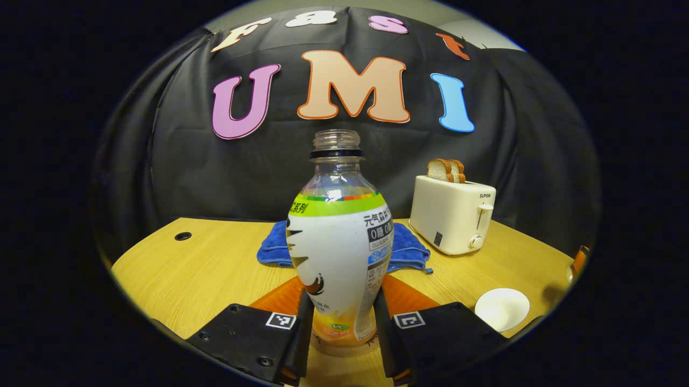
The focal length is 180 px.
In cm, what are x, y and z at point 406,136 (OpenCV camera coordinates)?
(20.3, -22.7, 50.9)

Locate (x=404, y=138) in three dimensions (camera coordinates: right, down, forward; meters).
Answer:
(0.196, -0.218, 0.510)

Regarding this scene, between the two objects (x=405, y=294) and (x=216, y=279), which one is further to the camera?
(x=216, y=279)

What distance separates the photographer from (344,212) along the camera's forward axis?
7.1cm

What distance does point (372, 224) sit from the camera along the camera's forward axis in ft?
0.236

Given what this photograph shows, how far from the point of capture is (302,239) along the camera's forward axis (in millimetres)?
73

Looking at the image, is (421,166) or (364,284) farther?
(421,166)

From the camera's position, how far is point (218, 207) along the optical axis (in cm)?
48.9

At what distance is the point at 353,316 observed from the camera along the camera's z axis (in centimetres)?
8.3

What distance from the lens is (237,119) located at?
0.435 meters

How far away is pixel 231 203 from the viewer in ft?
1.643

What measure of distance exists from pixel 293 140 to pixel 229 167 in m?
0.243

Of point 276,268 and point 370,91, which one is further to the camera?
point 370,91

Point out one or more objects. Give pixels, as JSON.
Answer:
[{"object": "uncapped water bottle", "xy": [339, 252]}]

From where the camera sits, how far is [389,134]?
501 mm

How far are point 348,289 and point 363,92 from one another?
22.41 inches

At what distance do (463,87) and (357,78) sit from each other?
473 millimetres

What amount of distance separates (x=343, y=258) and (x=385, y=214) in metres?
0.030
